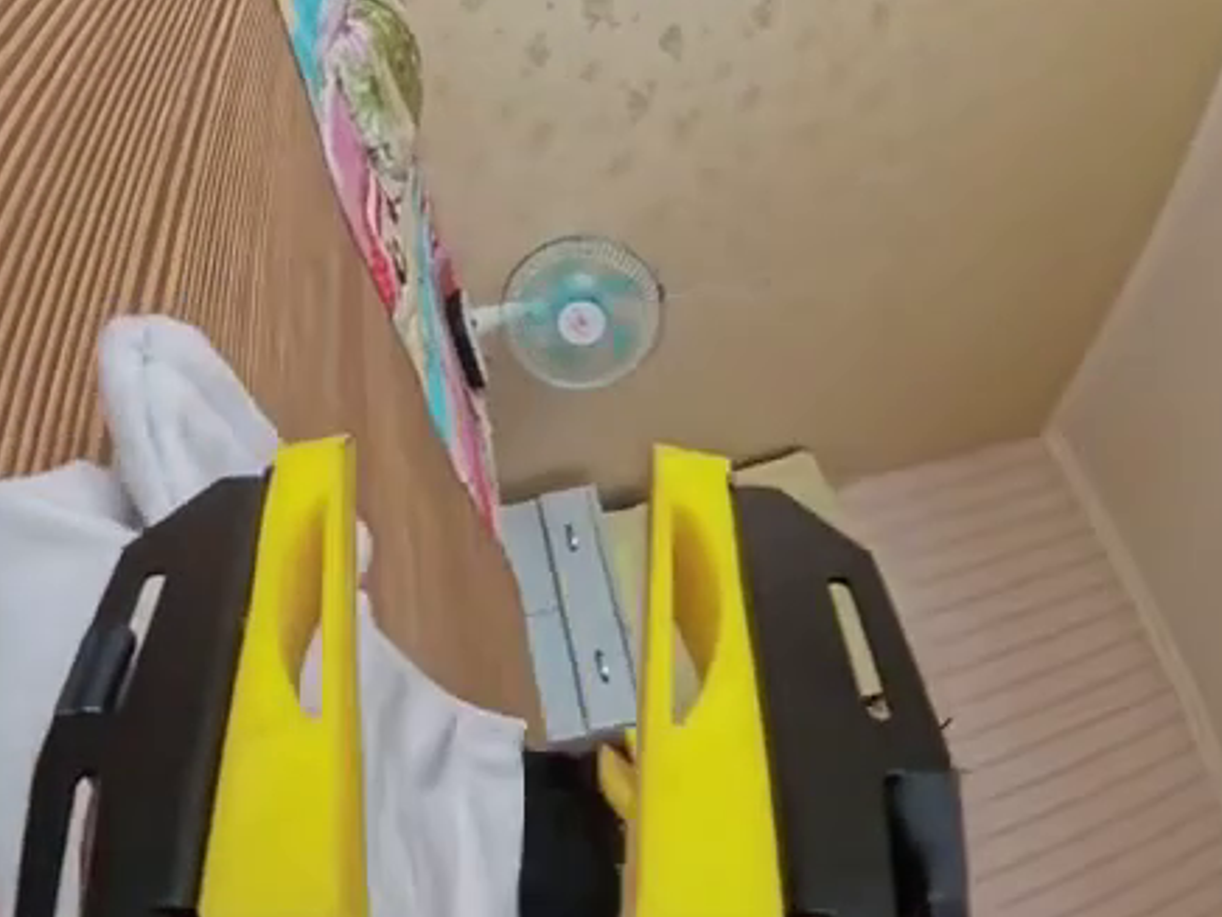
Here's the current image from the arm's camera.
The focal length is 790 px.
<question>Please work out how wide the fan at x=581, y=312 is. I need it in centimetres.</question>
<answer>39.6 cm</answer>
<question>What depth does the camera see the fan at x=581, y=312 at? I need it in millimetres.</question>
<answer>1915 mm</answer>
